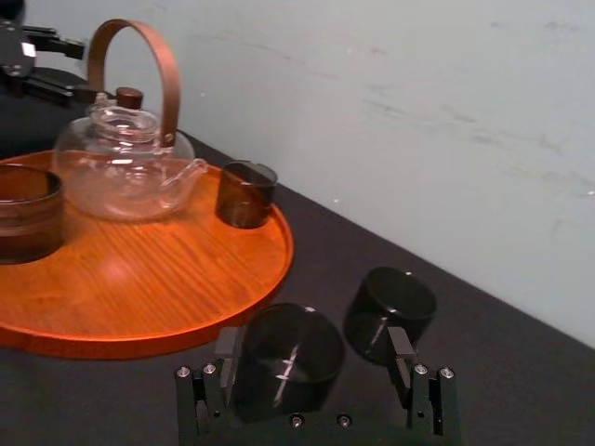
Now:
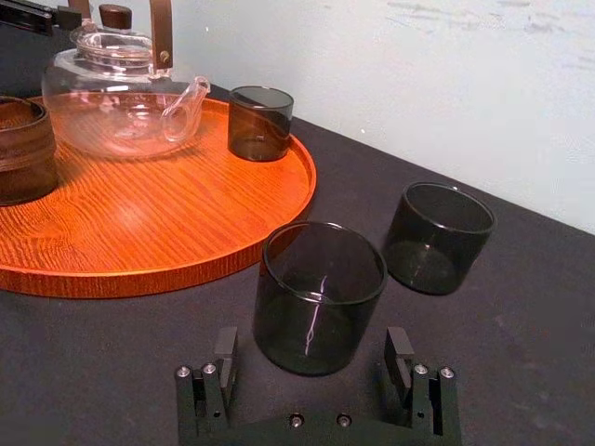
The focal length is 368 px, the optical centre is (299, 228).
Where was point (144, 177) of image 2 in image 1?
[139, 238]
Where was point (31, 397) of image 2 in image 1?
out of view
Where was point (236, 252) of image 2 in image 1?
[221, 321]
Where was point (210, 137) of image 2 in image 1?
[200, 200]
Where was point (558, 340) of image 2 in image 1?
[485, 411]
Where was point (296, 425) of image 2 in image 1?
on the gripper
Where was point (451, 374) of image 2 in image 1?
on the gripper
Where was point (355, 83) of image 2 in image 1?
[332, 159]
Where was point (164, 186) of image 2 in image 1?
[156, 249]
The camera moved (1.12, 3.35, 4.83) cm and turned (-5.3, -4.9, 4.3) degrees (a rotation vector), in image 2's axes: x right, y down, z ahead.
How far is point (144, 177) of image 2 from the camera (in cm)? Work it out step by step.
Same point in image 1: (139, 238)
Lens distortion: small
With the camera's turn undone = (139, 238) rotated by (5.3, 4.9, -4.3) degrees = (175, 215)
Disparity in y = 215 − 177 = 38 px
Pixels from centre = 215 − 228 = -13 px
Depth = (focal length × move down − pixels from centre × move ahead) ÷ disparity = (368 × 3.35 − (-13) × 4.83) ÷ 38 = (1232.8 − (-62.79)) ÷ 38 = 1295.59 ÷ 38 = 34.1 cm
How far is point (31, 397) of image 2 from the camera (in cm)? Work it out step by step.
Same point in image 1: out of view, so can't triangulate
Estimated depth ≈ 16.7 cm
